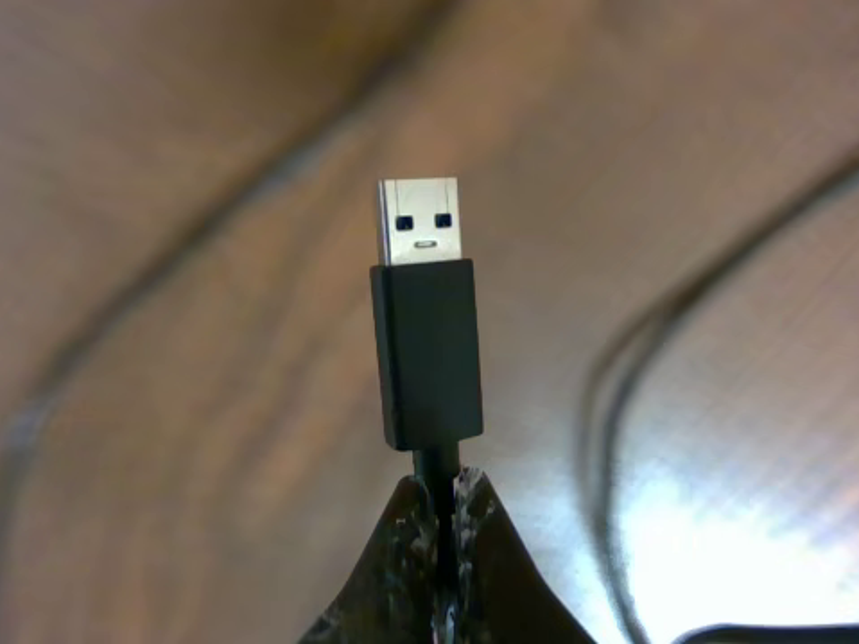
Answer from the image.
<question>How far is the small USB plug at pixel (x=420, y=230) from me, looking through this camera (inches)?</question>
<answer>3.6 inches</answer>
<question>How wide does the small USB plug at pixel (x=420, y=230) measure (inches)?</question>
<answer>0.5 inches</answer>
